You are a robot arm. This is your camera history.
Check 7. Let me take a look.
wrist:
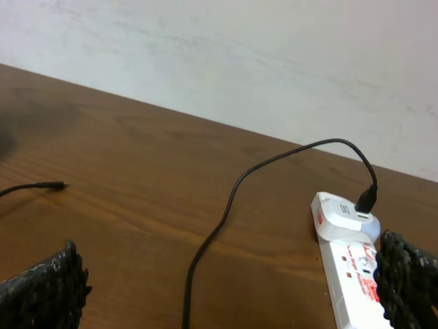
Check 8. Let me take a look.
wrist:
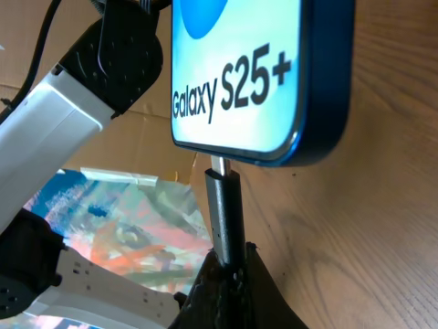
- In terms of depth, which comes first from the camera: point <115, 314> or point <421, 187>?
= point <421, 187>
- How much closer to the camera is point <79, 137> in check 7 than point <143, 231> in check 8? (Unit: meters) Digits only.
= 0.595
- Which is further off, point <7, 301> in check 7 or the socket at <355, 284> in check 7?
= socket at <355, 284> in check 7
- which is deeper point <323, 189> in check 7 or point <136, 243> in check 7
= point <323, 189> in check 7
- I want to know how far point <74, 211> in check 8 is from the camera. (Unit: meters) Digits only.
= 0.953
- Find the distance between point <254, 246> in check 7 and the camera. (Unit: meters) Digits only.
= 0.339
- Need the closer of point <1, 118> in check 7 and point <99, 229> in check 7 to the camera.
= point <99, 229> in check 7
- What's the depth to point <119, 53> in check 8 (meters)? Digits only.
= 0.207
